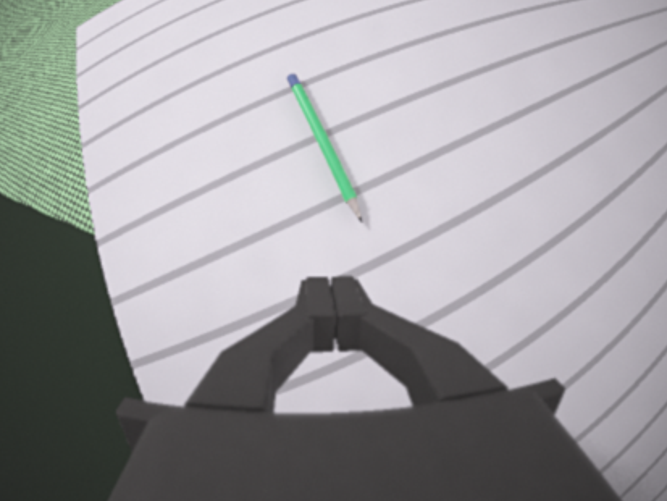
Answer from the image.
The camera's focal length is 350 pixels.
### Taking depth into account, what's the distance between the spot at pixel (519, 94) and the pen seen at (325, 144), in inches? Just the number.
6.3

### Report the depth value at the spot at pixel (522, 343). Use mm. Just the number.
199

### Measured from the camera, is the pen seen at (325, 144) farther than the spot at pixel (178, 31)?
no

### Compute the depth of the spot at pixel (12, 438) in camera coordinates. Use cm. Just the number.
28.6

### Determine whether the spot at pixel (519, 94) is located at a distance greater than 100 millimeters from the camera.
yes

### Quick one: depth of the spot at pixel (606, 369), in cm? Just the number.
19.3

